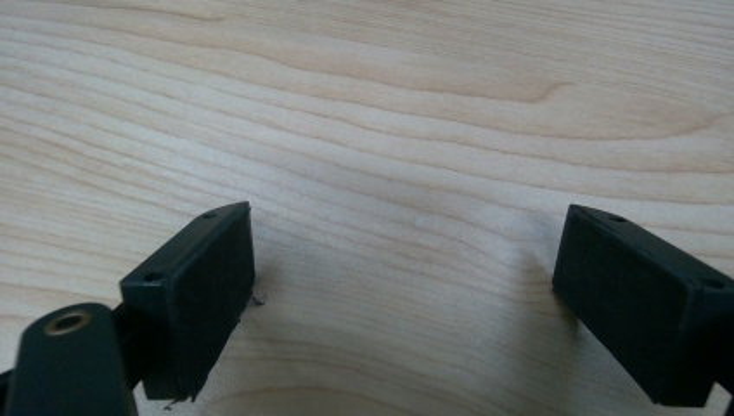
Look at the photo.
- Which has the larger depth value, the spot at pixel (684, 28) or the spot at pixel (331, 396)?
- The spot at pixel (684, 28).
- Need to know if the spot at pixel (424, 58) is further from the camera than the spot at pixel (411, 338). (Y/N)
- Y.
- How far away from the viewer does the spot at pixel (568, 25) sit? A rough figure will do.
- Around 15cm.
